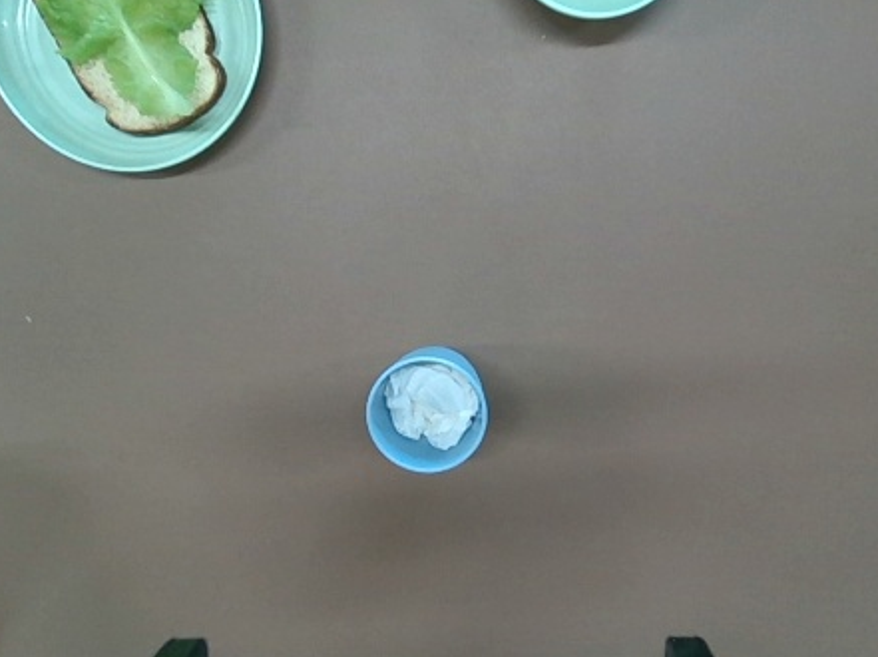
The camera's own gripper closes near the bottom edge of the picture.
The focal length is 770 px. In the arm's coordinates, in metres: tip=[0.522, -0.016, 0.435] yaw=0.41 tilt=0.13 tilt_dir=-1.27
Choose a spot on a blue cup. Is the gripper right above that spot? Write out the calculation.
Blue cup: at (417, 454)
Where the gripper would land: (482, 318)
Gap right in the image ≈ -0.046 m
Gap up in the image ≈ -0.084 m
Image right, in the arm's axes = (cos(yaw), sin(yaw)) = (cos(0.41), sin(0.41)) = (0.917, 0.399)
Image up, in the arm's axes = (-sin(yaw), cos(yaw)) = (-0.399, 0.917)
Move = gap right × image right + gap up × image up = -0.046 × (0.917, 0.399) + (-0.084) × (-0.399, 0.917) = (-0.009, -0.095) m
Goal = tip + move = (0.522, -0.016) + (-0.009, -0.095) = (0.513, -0.111) m
Length of the move = √((-0.009)² + (-0.095)²) = 0.095 m
Lined up (within 0.02 m)? 0.095 ≥ 0.02, so no
